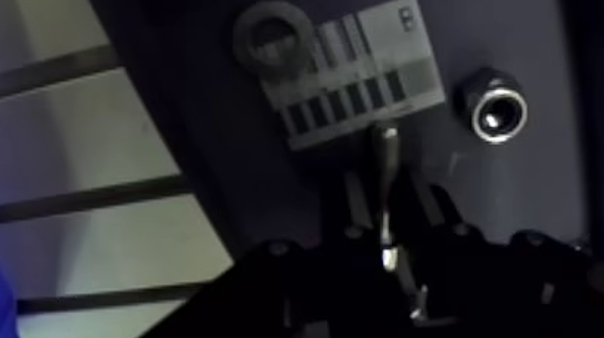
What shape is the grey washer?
It is a flat ring with a round hole in the middle.

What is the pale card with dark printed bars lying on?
The card is on a dark, flat surface.

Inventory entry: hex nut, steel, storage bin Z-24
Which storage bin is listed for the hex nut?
The hex nut is listed in storage bin Z-24.

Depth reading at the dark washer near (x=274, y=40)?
Around 15.6 cm.

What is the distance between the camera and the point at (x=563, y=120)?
Around 17.3 cm.

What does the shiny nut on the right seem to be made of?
Shiny metal

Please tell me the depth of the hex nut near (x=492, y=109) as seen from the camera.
Around 16.2 cm.

